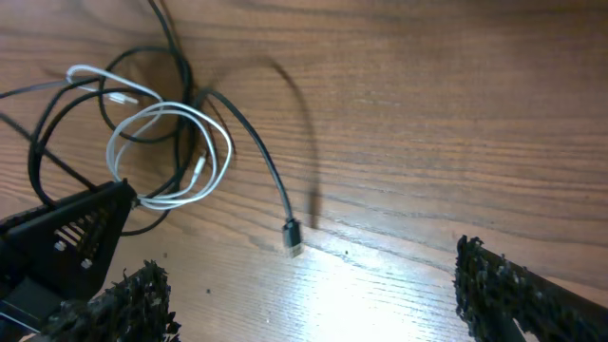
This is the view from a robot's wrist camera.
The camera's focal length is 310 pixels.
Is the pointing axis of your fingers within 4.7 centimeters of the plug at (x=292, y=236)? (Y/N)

N.

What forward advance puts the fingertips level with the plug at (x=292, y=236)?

Roughly 6.2 inches.

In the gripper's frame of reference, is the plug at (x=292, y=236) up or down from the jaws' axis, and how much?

Down: 3.9 inches.

